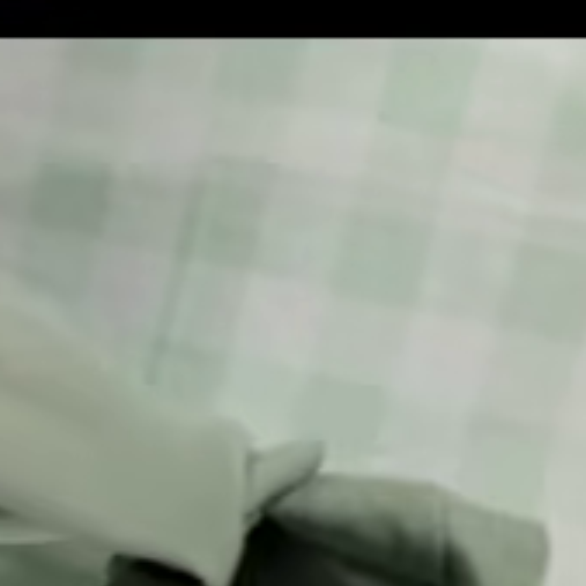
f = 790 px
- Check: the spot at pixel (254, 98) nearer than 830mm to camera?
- Yes
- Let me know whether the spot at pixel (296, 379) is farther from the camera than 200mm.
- Yes
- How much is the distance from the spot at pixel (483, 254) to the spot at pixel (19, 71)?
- 241mm or so.
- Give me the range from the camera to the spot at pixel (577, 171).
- Close to 373mm.
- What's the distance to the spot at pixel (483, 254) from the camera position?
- 375mm or so.
